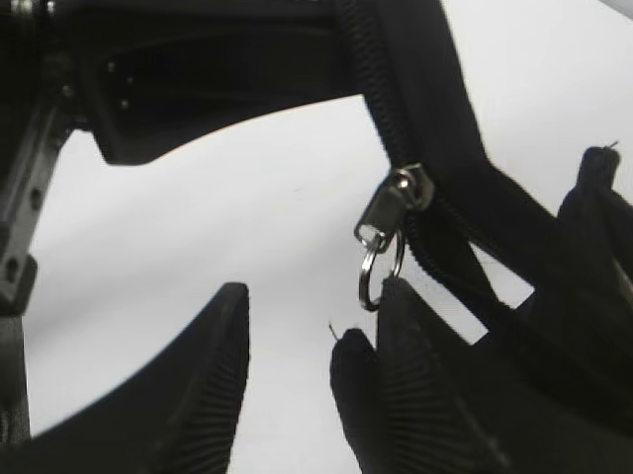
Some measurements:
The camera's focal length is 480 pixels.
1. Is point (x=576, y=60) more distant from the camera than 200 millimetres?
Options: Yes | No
Yes
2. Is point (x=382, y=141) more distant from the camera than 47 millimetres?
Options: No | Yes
Yes
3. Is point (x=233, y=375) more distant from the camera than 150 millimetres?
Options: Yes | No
No
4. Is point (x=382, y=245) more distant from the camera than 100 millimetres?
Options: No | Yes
Yes
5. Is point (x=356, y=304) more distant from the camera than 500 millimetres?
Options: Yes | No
No
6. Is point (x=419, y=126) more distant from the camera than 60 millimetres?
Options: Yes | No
Yes
